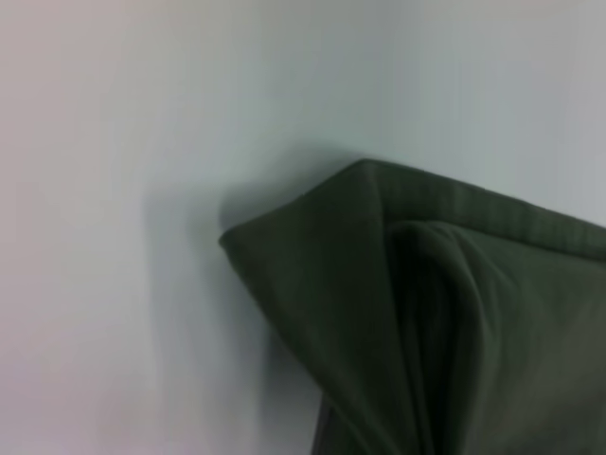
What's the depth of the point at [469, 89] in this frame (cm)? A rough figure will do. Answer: 30 cm
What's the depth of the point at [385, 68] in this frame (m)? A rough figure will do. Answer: 0.27 m
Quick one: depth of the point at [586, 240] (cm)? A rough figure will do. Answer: 36 cm
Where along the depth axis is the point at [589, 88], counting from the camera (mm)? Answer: 368 mm
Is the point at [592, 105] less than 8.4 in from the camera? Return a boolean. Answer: False
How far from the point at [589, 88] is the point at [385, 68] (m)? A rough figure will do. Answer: 0.17 m
